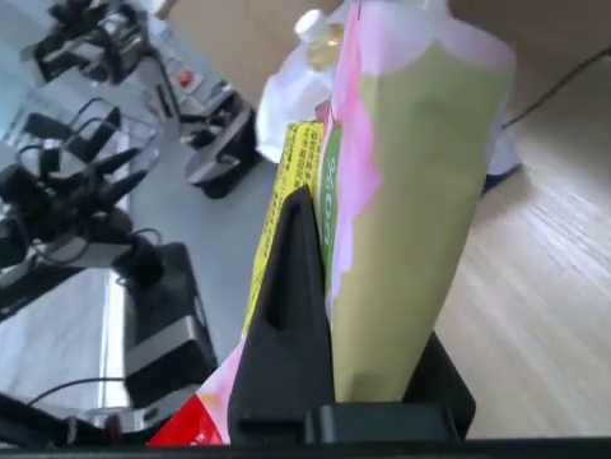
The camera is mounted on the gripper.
**Question:** checking depth order, the spot at pixel (526, 124) or the spot at pixel (228, 184) nearer the camera?
**Answer:** spot at pixel (526, 124)

**Question:** Of the two, the spot at pixel (228, 251) and the spot at pixel (107, 209), which one is farther back?
**Answer:** spot at pixel (228, 251)

**Question:** Camera-to-spot at pixel (200, 219) range (inches)? Number only.
**Answer:** 102.0

**Question:** What's the depth to the spot at pixel (553, 149) (inches)? Number only.
**Answer:** 17.5

